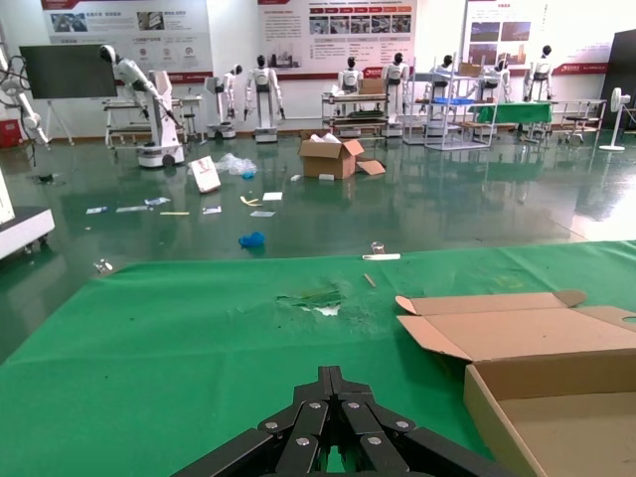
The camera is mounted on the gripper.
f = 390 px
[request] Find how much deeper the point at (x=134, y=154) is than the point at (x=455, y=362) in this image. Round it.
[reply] 16 ft
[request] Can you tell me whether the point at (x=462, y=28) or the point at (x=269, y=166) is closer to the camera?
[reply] the point at (x=269, y=166)
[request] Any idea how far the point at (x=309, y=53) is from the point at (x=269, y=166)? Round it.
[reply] 7 ft
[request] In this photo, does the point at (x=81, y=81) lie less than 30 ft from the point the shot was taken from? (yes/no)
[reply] yes
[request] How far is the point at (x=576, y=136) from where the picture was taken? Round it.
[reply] 19 ft
